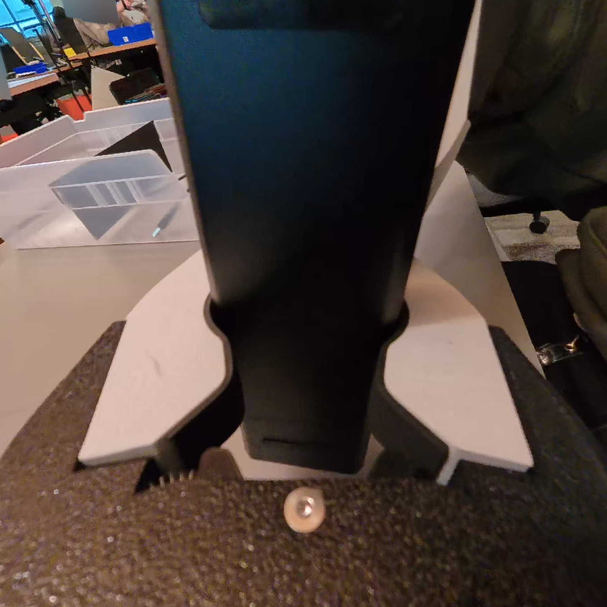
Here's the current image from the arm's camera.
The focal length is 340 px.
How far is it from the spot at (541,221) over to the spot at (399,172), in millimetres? 1605
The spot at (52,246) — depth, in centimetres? 40.5
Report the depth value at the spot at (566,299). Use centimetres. 24.1
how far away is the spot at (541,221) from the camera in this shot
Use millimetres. 1321
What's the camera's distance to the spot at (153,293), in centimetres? 9.9
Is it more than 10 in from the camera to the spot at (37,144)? yes
